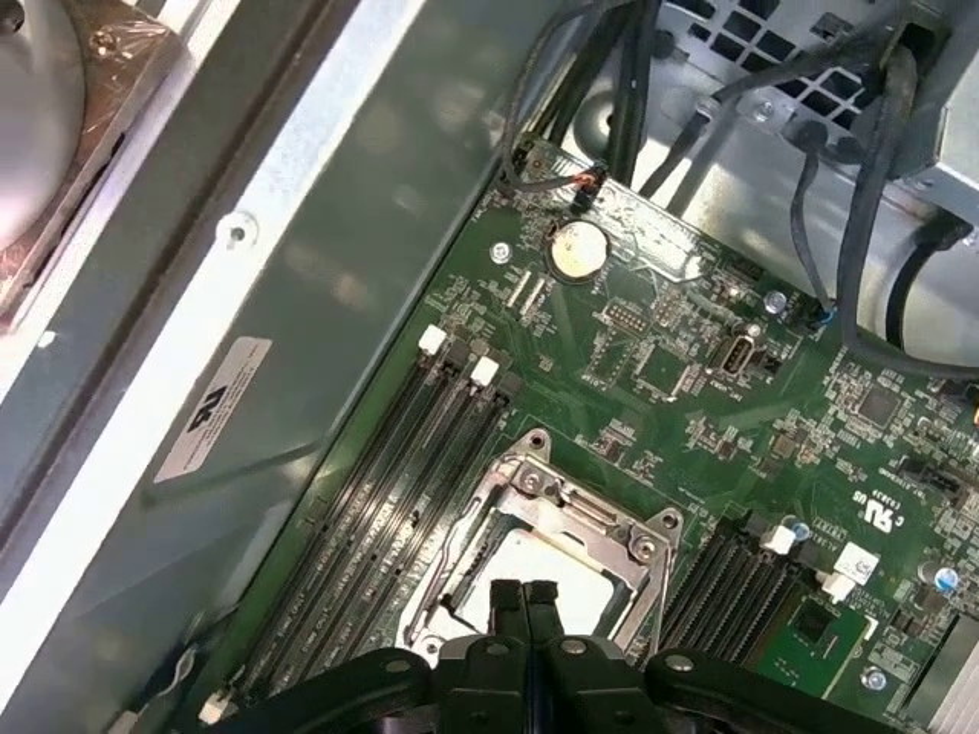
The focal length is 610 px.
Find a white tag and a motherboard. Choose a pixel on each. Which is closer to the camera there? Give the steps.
White tag: pixel (216, 405), depth ≈ 11.2 cm
Motherboard: pixel (606, 412), depth ≈ 21.9 cm
Compare the depths: 11.2 < 21.9
Closer: white tag
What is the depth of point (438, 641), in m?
0.212
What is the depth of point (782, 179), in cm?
23.2
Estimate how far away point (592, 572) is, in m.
0.211
